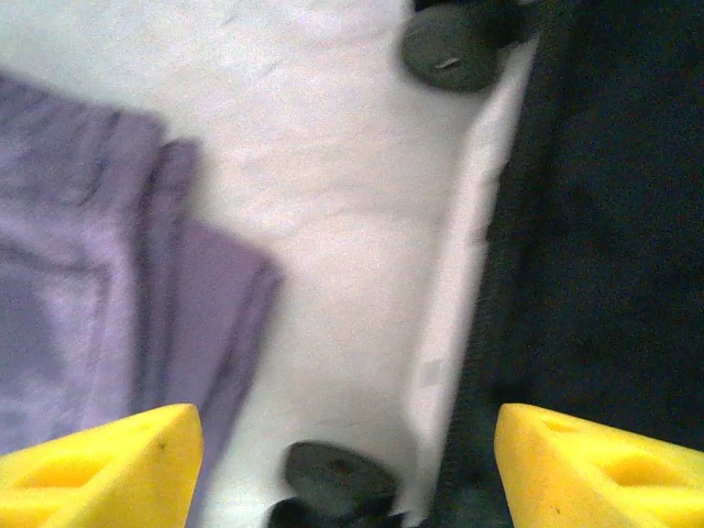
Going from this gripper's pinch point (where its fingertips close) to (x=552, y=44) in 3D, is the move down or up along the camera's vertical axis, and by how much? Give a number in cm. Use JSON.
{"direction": "up", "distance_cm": 10.9}

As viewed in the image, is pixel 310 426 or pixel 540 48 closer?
pixel 540 48

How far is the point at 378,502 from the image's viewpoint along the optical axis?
7.42 inches

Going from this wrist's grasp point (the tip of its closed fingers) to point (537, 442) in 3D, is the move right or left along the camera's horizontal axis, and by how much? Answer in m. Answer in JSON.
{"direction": "right", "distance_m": 0.033}

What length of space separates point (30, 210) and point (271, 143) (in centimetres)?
12.7

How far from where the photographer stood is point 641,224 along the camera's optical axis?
0.19 meters

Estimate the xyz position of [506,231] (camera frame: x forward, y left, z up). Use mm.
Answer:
(135, -50, 11)

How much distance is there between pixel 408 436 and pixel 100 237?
0.19m

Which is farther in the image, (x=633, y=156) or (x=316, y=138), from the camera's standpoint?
(x=316, y=138)

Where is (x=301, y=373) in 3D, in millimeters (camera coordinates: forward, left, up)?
(237, 24, -59)

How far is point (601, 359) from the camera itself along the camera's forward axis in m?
0.19

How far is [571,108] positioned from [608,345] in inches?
4.16

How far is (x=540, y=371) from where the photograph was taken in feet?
0.61

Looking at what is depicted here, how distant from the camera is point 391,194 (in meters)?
0.25

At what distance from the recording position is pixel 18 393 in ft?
0.70

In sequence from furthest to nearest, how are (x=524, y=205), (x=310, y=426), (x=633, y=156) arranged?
(x=310, y=426), (x=633, y=156), (x=524, y=205)

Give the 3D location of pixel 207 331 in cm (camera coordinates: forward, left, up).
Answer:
(21.9, 7.0, -3.4)

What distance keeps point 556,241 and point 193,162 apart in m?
0.19

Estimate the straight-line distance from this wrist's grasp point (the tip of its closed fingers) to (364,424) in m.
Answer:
0.15

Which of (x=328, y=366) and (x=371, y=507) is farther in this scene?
(x=328, y=366)

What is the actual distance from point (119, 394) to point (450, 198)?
0.20m

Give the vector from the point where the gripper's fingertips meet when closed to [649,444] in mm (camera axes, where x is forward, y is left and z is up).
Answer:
(-23, -49, 6)

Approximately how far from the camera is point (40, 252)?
0.21 meters

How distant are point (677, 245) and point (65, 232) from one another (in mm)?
287

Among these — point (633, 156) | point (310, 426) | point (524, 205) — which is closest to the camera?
point (524, 205)

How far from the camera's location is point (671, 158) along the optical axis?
0.18 metres

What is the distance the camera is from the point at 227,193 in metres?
0.25
